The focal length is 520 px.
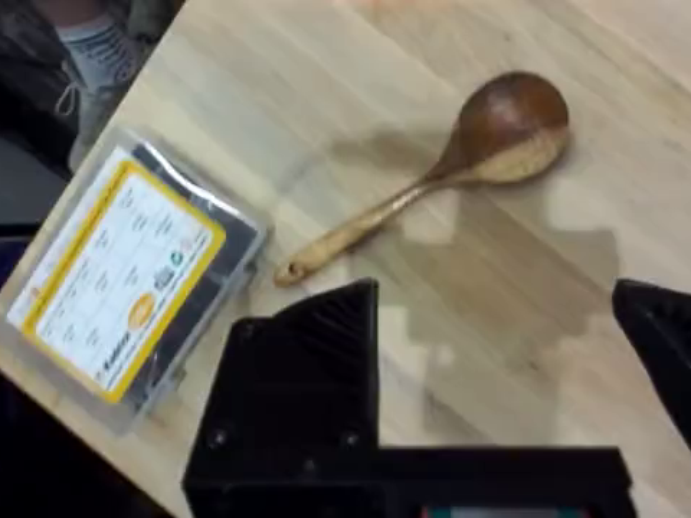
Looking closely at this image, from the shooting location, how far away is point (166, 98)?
0.429m

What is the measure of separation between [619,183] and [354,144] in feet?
0.633

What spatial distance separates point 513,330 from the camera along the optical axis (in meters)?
0.379

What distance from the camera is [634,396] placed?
0.364 m

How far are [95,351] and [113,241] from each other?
0.086 meters

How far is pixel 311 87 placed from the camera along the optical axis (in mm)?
402

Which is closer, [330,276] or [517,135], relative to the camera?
[517,135]

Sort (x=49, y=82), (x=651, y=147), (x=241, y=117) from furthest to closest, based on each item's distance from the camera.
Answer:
1. (x=49, y=82)
2. (x=241, y=117)
3. (x=651, y=147)

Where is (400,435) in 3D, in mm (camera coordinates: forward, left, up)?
(400, -43, -136)

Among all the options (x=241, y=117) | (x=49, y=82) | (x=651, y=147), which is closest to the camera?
(x=651, y=147)

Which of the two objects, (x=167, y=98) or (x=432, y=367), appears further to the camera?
(x=167, y=98)

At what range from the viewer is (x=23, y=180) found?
1.285 m

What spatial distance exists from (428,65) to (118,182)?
246mm

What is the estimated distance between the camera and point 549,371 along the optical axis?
37.5 cm

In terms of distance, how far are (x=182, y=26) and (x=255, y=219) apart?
169 mm

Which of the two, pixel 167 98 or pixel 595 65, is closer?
pixel 595 65

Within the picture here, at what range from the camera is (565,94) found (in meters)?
0.366

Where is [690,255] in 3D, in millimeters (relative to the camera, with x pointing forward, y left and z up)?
(353, -241, 3)

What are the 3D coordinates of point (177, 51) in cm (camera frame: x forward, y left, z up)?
(42.4, 13.2, 16.4)

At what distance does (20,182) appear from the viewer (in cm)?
126.6

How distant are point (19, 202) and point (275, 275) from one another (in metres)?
1.006

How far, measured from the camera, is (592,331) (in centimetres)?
36.8

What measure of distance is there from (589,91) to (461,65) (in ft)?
0.303
